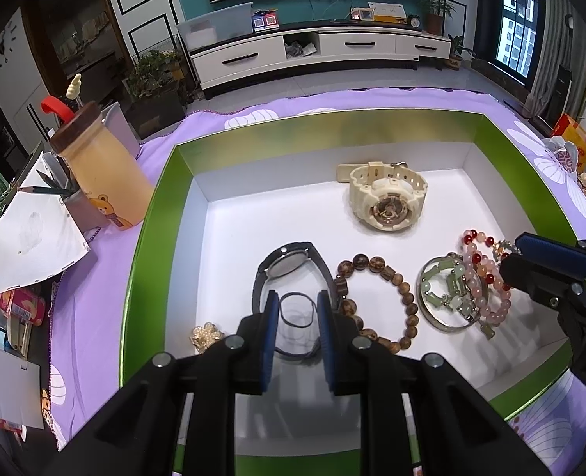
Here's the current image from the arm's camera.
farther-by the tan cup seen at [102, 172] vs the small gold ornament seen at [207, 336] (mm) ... 31
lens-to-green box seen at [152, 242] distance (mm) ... 125
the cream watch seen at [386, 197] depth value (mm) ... 155
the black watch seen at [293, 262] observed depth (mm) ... 159
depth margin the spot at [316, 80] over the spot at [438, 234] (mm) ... 1185
